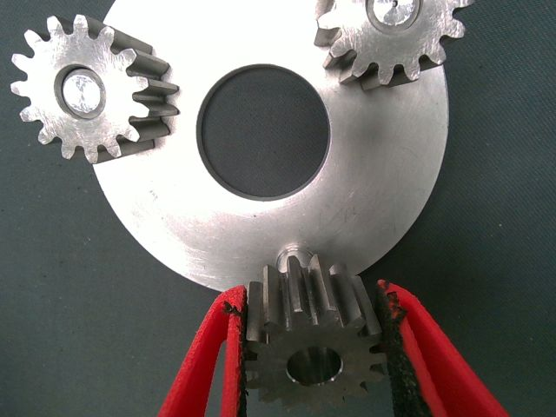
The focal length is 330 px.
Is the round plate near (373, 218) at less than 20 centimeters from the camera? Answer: Yes.
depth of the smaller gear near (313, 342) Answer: 8.3 centimeters.
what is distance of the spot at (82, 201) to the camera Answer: 14.2 centimeters.
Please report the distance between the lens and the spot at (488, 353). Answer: 15.8 centimeters.
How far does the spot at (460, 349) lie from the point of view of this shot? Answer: 15.8 centimeters.
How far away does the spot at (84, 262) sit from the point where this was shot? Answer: 14.9 centimeters.
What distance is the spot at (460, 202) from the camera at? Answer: 13.7 centimeters.
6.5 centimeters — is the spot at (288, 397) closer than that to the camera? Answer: No.
